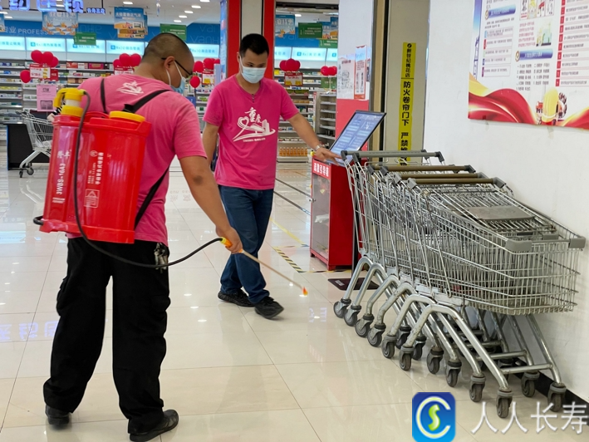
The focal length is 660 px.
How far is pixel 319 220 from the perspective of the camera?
5926 millimetres

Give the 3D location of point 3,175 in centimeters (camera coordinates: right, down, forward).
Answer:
(-511, -80, 1152)

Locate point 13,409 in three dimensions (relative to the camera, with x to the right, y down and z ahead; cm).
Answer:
(-124, 83, 289)

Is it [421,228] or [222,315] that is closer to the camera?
[421,228]

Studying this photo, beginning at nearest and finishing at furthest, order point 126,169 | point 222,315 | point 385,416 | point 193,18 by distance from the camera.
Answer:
point 126,169 < point 385,416 < point 222,315 < point 193,18

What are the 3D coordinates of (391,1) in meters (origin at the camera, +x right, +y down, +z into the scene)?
(0.85, -1.91, 5.71)

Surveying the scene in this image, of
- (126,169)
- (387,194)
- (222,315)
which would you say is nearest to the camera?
(126,169)

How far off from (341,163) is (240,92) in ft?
2.98

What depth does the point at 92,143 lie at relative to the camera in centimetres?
230

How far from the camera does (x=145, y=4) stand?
1770cm

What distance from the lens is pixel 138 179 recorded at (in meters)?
2.33

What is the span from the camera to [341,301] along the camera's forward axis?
4.30 m

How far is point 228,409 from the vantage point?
296 cm

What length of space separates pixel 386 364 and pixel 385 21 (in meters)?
3.38

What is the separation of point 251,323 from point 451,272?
150 centimetres

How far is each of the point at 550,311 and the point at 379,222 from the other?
1.07 metres

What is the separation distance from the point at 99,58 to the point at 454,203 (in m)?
21.1

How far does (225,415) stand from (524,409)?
137 cm

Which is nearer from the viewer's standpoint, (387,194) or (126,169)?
(126,169)

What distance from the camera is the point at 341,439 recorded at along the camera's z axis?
106 inches

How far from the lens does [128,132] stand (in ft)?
7.44

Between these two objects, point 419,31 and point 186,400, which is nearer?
point 186,400

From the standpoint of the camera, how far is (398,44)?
5.82m
